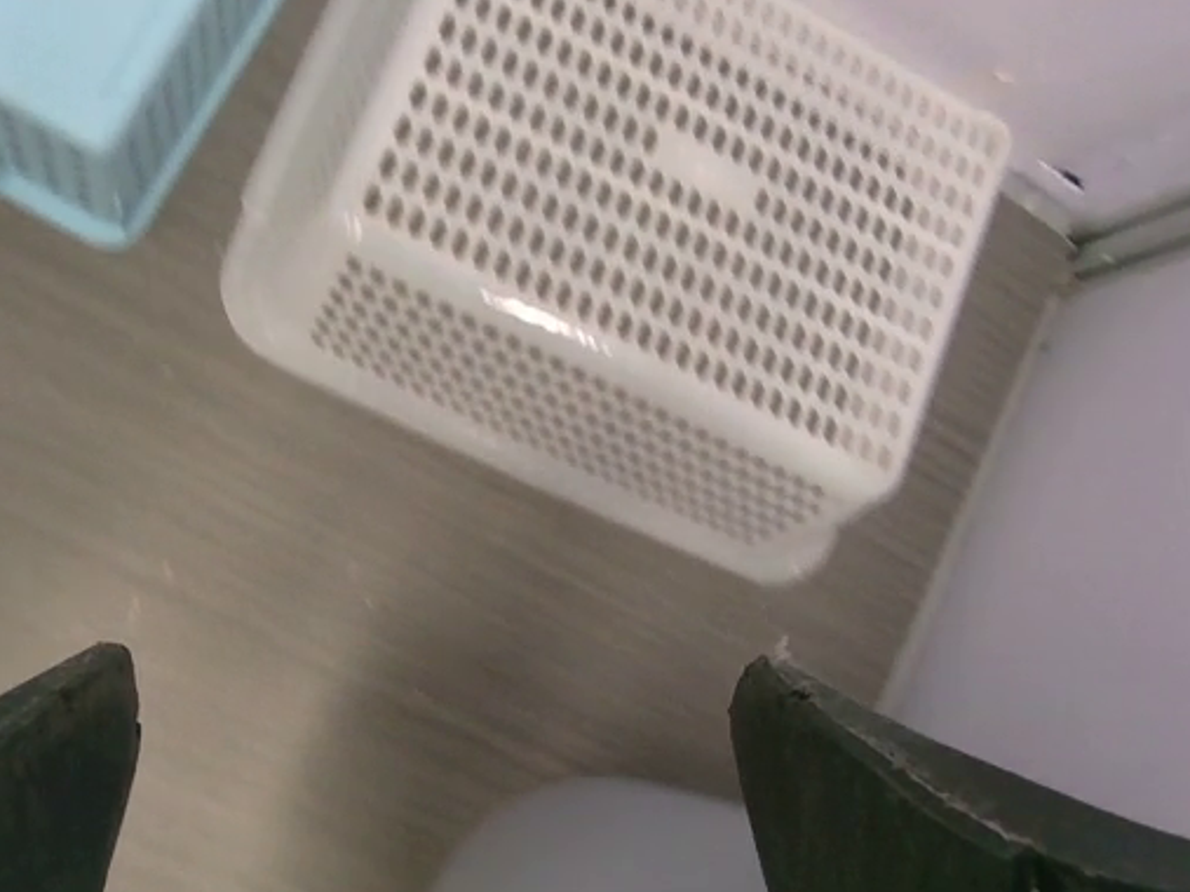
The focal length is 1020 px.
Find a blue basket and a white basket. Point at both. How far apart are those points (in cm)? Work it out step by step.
Blue basket: pixel (73, 64), depth ≈ 38.6 cm
White basket: pixel (620, 203), depth ≈ 42.4 cm
Difference in the image plane ≈ 21.9 cm
Depth difference = 42.4 − 38.6 = 3.8 cm
Distance = √(difference in the image plane² + depth difference²) = √(21.9² + 3.8²) = 22.2 cm
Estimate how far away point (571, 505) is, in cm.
52.0
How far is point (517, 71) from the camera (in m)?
0.411
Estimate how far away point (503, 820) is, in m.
0.497
